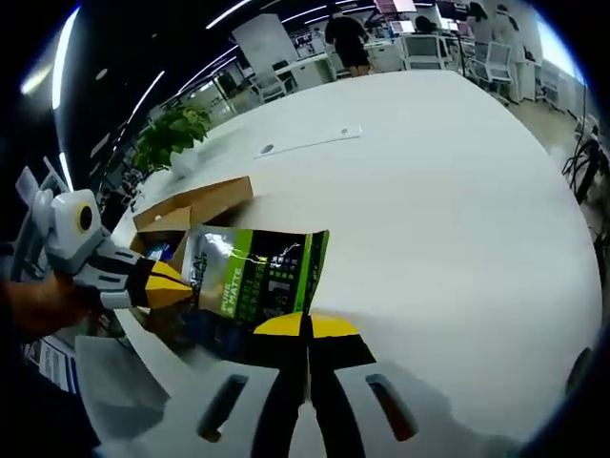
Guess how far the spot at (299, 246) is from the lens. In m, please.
about 0.141 metres
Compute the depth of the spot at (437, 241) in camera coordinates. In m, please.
about 0.191 metres
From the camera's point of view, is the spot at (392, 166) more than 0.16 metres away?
yes
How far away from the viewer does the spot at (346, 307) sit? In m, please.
about 0.193 metres
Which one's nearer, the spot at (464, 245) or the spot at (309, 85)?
the spot at (464, 245)
